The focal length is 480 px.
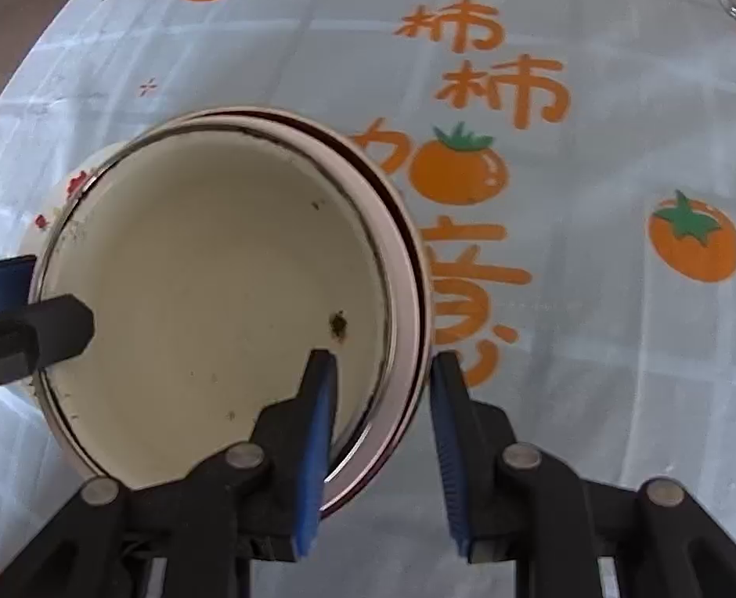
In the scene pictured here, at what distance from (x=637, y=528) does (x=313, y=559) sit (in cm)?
19.4

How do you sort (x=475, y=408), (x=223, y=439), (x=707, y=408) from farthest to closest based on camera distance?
1. (x=707, y=408)
2. (x=223, y=439)
3. (x=475, y=408)

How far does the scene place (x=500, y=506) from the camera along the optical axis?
0.247 ft

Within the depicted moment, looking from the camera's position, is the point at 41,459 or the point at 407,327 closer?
the point at 407,327

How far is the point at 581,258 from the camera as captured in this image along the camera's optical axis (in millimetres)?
241

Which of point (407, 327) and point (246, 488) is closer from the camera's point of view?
point (246, 488)

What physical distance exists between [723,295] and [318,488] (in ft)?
0.81

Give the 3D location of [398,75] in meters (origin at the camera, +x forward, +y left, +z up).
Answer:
(0.302, -0.021, 0.152)

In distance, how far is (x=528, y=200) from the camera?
0.26 meters

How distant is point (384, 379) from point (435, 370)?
0.01 metres

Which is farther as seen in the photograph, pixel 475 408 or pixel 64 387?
pixel 64 387

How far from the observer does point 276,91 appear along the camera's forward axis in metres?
0.32

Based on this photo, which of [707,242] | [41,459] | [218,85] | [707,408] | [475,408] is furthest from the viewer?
[218,85]

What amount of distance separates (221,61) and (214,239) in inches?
10.37

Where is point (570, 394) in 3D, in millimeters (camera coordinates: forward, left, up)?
(221, -100, -50)

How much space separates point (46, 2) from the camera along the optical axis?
2.17 metres

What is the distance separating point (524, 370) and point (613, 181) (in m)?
0.12

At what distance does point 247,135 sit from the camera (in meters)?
0.13

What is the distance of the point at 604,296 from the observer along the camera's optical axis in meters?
0.23

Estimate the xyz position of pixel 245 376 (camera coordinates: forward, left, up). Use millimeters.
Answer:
(156, 41, -26)

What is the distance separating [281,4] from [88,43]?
24.4 centimetres

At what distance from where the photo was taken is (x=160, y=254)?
0.15 meters

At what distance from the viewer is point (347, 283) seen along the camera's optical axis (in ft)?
0.48
